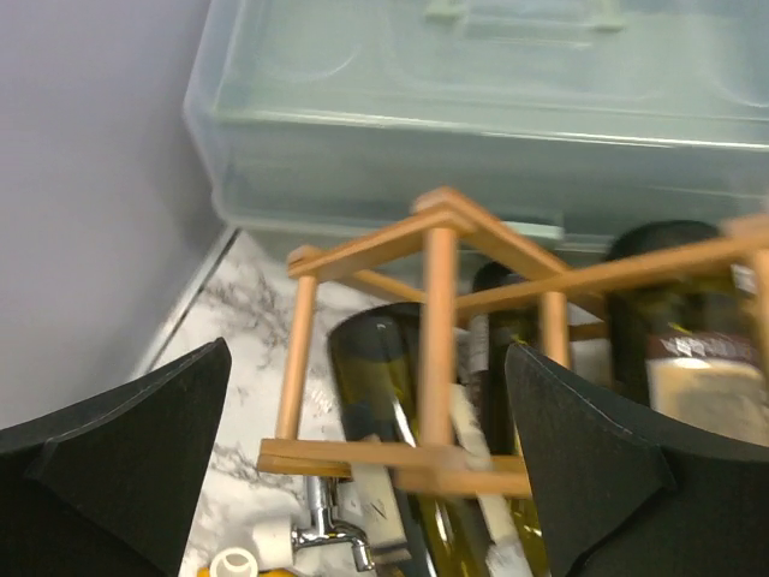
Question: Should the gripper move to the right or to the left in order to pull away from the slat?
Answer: left

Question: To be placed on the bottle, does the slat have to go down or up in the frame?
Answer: down

